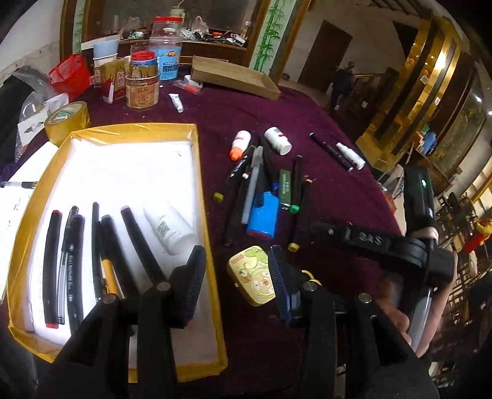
Q: How wide is the blue battery pack from the gripper's point of view, in millimetres? A rough figure will do. Spell it out.
A: thirty-six millimetres
Q: i need the depth for the blue battery pack
(Unit: millimetres) A rough figure will do. Spell it out.
A: two hundred thirty-four millimetres
